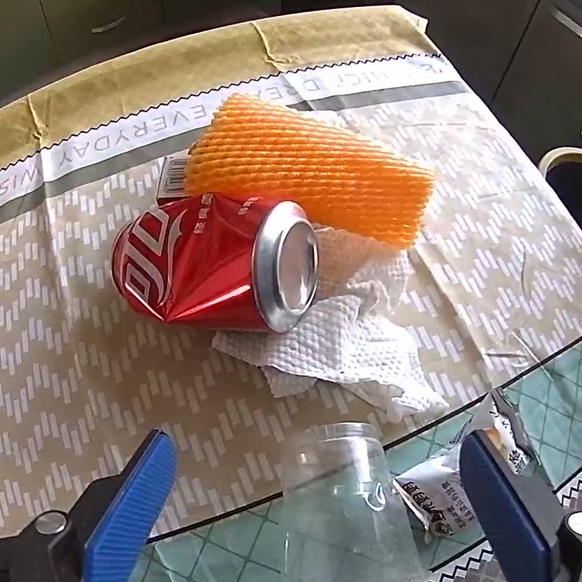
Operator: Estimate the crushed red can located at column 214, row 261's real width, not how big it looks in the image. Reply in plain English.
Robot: Close to 7.0 cm.
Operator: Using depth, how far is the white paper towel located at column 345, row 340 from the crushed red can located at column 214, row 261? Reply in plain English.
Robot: My estimate is 7.9 cm.
